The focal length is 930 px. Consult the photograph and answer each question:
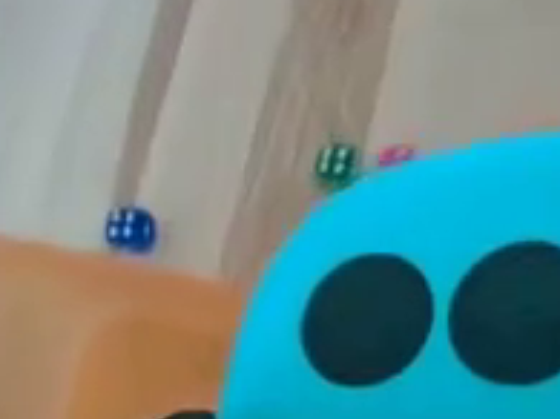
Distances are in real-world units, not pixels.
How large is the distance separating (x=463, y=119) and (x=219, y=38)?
0.112 m

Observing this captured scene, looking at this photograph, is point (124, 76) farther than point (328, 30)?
Yes

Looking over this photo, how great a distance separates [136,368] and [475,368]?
27.9cm

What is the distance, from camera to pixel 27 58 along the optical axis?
17.22 inches

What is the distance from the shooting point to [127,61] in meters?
0.417

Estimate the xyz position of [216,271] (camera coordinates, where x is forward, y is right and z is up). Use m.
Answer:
(0.366, -0.022, -0.024)

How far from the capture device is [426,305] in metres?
0.104

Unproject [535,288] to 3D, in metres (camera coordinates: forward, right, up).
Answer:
(0.098, 0.028, -0.008)

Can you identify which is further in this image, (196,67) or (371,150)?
(196,67)

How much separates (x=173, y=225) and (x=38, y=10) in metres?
0.129

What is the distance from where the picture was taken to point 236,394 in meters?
0.111

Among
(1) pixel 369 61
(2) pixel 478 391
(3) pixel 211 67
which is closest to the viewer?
(2) pixel 478 391

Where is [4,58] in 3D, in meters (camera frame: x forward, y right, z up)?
(0.442, -0.115, 0.063)

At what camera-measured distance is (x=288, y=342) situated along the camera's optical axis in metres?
0.110

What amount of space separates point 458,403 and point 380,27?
11.58 inches

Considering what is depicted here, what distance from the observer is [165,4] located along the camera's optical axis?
42.1 cm

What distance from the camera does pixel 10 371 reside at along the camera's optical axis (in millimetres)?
384

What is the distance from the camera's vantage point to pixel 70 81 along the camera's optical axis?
0.424m

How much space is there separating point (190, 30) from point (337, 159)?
10.2cm

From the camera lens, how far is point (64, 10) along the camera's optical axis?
440mm

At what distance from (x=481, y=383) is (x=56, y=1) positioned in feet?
1.248

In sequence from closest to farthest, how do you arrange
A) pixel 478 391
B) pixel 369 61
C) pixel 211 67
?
pixel 478 391 < pixel 369 61 < pixel 211 67

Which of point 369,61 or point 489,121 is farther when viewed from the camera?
point 369,61
